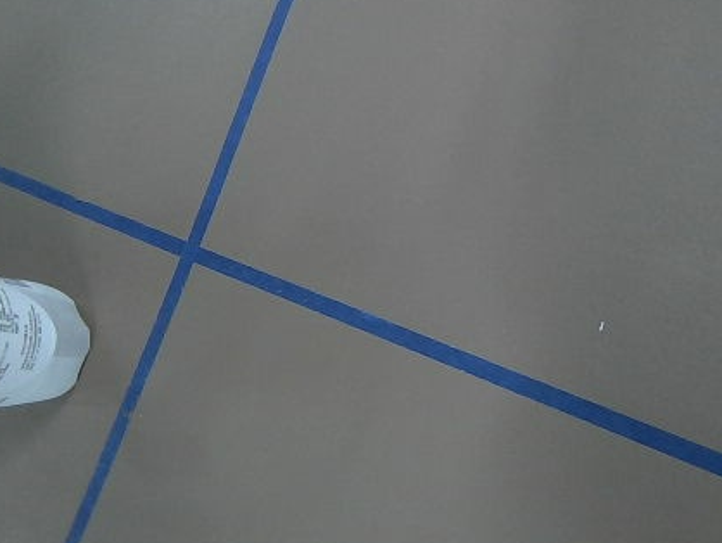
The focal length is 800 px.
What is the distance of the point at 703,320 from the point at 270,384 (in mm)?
236

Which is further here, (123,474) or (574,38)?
(123,474)

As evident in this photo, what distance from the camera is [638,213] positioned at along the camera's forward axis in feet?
1.294

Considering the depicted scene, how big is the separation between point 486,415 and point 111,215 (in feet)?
0.899

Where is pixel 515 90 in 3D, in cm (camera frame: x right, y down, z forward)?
(8.5, -9.9, 43.0)

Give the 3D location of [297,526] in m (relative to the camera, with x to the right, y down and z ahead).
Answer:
(-0.034, 0.139, 0.440)

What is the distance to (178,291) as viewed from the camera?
494 mm

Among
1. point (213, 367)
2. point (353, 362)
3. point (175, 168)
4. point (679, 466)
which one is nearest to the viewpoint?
point (679, 466)

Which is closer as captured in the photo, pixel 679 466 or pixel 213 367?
pixel 679 466

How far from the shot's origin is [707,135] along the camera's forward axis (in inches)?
15.24

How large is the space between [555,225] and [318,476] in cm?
18.6

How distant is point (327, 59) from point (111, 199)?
0.550 ft

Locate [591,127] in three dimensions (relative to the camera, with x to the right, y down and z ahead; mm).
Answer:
(121, -76, 411)

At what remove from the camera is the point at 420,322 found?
0.430 meters

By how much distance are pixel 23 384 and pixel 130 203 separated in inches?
5.03

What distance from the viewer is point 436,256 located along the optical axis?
0.433m

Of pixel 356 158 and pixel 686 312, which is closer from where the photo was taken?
pixel 686 312

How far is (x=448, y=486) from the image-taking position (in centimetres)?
41.1

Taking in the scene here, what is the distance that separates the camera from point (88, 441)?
19.76 inches

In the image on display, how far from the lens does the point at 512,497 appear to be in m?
0.397

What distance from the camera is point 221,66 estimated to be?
50.8cm

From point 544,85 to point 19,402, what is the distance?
348 mm

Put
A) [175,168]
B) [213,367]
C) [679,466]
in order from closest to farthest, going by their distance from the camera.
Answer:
[679,466] < [213,367] < [175,168]
